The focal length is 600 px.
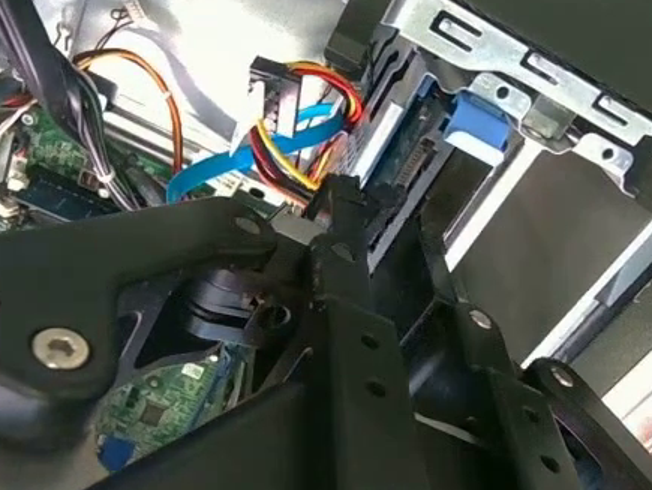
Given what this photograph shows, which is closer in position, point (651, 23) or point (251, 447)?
point (251, 447)

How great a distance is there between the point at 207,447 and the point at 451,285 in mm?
78

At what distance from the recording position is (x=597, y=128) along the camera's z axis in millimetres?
164

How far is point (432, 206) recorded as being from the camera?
180 mm

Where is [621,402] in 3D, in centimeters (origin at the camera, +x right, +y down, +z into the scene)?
(21.6, 11.5, 42.6)

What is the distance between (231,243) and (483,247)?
233 mm

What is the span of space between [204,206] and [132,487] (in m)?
0.06

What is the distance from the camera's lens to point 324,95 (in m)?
0.27

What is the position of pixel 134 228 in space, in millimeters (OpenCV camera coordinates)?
(-30, -3, 95)

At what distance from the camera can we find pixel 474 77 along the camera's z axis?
0.521 ft

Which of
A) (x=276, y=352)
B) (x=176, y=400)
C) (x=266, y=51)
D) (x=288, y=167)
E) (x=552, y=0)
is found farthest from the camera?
(x=176, y=400)

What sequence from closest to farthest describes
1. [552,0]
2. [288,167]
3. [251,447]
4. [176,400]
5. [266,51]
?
[251,447], [552,0], [288,167], [266,51], [176,400]

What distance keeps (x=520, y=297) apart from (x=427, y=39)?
0.472ft

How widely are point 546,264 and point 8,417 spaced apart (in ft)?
0.73

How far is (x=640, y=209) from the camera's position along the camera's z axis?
177 mm

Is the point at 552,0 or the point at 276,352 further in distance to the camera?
the point at 552,0

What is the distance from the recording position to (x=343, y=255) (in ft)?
0.39

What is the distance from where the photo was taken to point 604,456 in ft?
0.33

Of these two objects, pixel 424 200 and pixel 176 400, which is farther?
pixel 176 400

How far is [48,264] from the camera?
0.08 meters

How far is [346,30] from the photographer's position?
143 millimetres

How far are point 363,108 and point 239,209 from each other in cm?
12.3

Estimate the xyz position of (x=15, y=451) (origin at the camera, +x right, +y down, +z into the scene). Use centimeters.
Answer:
(-3.4, 2.3, 6.4)
